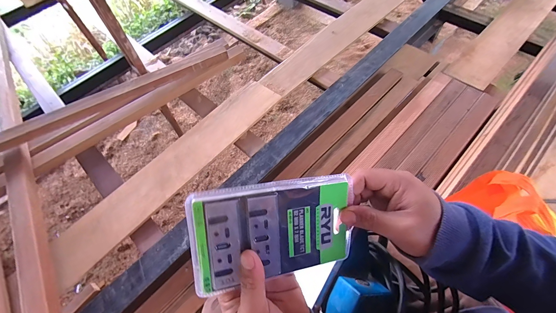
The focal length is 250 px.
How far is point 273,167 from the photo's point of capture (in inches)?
38.48

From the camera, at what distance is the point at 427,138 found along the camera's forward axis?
102.5 centimetres

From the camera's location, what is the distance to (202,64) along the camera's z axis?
1.194 m

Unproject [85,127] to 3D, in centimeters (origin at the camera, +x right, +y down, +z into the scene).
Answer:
(-88.5, -13.3, 114.4)

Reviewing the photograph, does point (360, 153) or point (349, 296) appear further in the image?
point (360, 153)

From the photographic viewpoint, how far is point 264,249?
0.775 feet

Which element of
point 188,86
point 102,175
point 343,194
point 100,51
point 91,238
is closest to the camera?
point 343,194

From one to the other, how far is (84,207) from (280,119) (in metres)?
1.729

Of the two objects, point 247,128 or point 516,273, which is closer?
point 516,273

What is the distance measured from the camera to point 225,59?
124.2 cm

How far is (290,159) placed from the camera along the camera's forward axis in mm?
997

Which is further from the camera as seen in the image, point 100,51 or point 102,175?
point 100,51

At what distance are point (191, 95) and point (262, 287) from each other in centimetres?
114.1

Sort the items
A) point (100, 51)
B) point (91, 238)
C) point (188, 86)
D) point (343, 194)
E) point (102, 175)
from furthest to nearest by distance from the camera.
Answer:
point (100, 51) > point (188, 86) > point (102, 175) > point (91, 238) > point (343, 194)

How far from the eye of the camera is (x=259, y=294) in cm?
21.8

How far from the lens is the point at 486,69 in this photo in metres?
1.211

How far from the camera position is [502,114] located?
3.239 feet

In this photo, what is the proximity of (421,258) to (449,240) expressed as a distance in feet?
0.096

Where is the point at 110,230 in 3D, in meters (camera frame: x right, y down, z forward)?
(-0.592, 0.261, 0.880)

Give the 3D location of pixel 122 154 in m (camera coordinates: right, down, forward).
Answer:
(-1.378, -0.013, 2.207)

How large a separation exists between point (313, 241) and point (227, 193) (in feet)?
0.340

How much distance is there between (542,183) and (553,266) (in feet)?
1.770

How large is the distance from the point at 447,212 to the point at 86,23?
264.4 centimetres
